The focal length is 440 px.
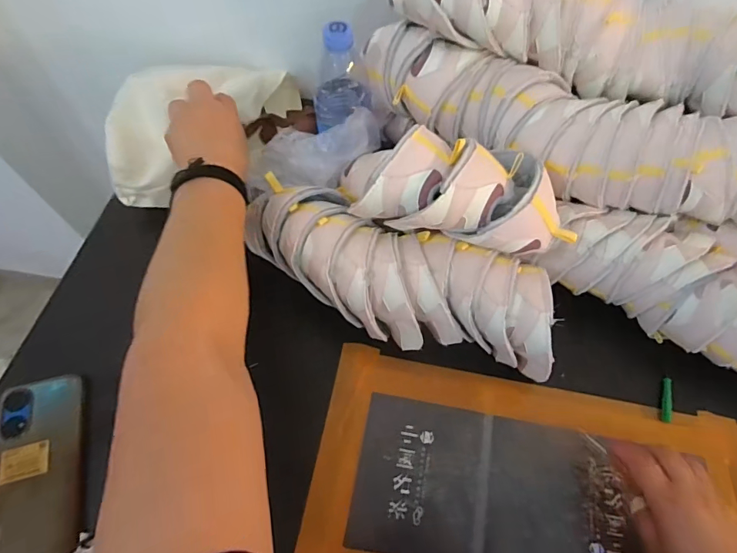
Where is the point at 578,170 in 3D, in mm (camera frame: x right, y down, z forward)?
(218, -109, 443)

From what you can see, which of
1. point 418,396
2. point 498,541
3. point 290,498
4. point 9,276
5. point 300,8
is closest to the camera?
point 498,541

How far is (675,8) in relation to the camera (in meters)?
0.443

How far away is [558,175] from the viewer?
0.460 meters

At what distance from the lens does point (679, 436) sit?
44.3 centimetres

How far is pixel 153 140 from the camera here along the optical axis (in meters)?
0.567

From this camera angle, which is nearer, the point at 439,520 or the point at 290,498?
the point at 439,520

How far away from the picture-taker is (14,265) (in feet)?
4.476

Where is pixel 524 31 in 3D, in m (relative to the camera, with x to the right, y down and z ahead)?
(0.157, -0.245, 0.434)

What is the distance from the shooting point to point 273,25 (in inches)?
24.73

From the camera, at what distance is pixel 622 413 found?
1.456 ft

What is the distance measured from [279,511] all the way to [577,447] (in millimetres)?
340

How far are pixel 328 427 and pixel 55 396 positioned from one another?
0.903 feet

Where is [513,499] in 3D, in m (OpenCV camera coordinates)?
(0.144, 0.221, 0.430)

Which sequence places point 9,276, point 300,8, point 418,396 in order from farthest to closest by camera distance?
point 9,276
point 300,8
point 418,396

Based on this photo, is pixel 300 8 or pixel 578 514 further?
pixel 300 8

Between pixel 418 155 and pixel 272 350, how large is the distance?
325mm

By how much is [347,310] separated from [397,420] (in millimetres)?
129

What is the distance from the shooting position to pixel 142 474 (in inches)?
10.36

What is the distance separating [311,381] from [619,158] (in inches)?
17.89

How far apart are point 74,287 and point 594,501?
2.047 ft

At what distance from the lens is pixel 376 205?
1.384 feet
